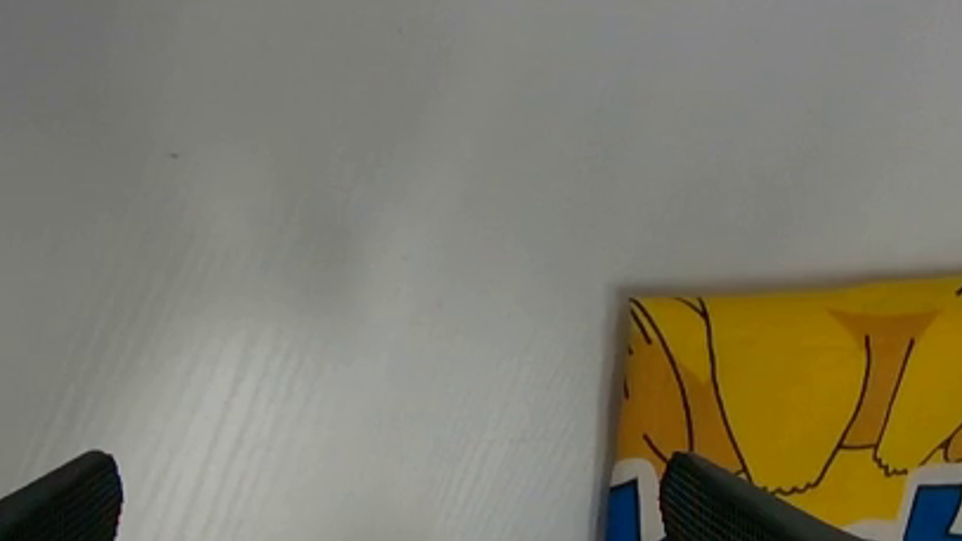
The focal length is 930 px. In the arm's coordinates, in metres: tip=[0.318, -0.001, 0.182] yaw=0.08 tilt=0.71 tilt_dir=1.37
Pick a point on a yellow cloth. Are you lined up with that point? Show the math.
Yellow cloth: at (960, 419)
Where the gripper would land if it went straight down: (275, 318)
Error right in the picture ≈ 0.275 m
Error up in the picture ≈ -0.049 m
Picture right, in the arm's axes = (cos(yaw), sin(yaw)) = (cos(0.08), sin(0.08)) = (0.997, 0.080)
Picture up, in the arm's axes = (-sin(yaw), cos(yaw)) = (-0.080, 0.997)
Move = error right · picture right + error up · picture up = 0.275 · (0.997, 0.080) + (-0.049) · (-0.080, 0.997) = (0.278, -0.027) m
Target = tip + move = (0.318, -0.001) + (0.278, -0.027) = (0.596, -0.028) m
Length of the move = √(0.278² + (-0.027)²) = 0.279 m
Lined up (within 0.02 m)? 0.279 ≥ 0.02, so no
